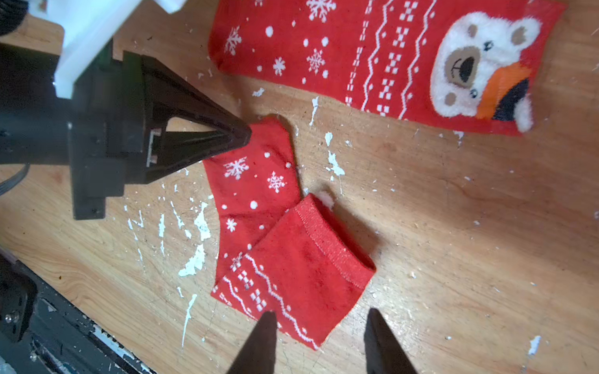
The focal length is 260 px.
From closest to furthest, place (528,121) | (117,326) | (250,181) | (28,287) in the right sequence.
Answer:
(528,121)
(250,181)
(117,326)
(28,287)

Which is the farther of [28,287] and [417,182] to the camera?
[28,287]

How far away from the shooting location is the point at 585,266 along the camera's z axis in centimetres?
14.1

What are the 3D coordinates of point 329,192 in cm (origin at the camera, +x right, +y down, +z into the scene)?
(2.4, 0.3, 20.4)

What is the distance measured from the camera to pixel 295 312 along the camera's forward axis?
20.3 centimetres

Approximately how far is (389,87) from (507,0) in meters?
0.080

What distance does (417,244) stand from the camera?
0.586 ft

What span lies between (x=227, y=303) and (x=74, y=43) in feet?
0.629

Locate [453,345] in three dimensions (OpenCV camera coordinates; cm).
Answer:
(10.2, 9.8, 17.1)

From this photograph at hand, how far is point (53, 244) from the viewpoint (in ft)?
1.115

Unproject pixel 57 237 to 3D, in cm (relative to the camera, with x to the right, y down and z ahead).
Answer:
(-28.0, 5.4, 33.7)

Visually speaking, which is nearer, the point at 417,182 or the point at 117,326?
the point at 417,182

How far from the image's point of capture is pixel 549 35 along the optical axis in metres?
0.146

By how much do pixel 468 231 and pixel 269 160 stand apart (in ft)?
0.497

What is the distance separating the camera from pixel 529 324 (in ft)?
0.503

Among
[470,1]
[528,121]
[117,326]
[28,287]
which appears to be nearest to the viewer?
[528,121]

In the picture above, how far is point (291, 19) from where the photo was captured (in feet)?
0.680

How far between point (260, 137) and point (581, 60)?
216mm

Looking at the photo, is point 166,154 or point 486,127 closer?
point 486,127

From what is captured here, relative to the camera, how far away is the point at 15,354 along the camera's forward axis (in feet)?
1.216

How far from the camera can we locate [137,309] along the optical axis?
28.7cm

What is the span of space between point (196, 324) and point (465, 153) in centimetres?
26.3

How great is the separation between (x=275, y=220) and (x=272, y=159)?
1.82 inches
